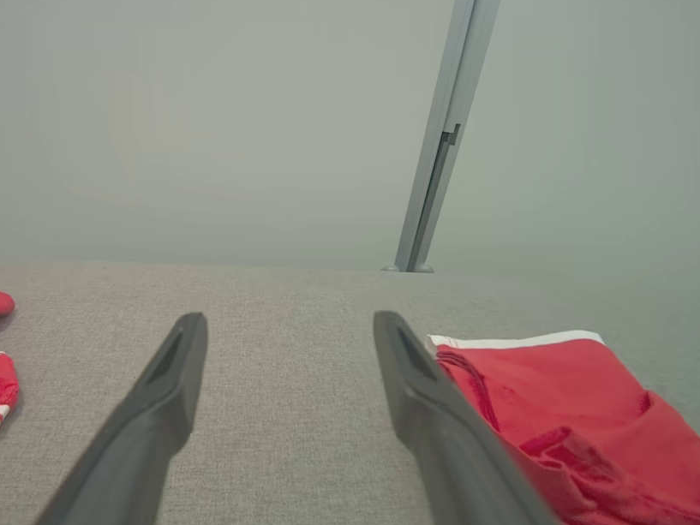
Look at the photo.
How far off is the surface at (453, 10) from whoever took this picture?
25.9 inches.
Looking at this photo, what's the depth of the surface at (514, 261)?
35.1 inches.
Tell me the distance from the camera to the surface at (206, 144).
26.0 inches.
Which is the far one, the surface at (433, 170) or the surface at (311, 465)?
The surface at (433, 170).
Out of the surface at (407, 393) and the surface at (396, 187), which one is the farther away?
The surface at (396, 187).
Please compute the straight-line distance between the surface at (396, 187) and the surface at (311, 465).
23.4 inches.
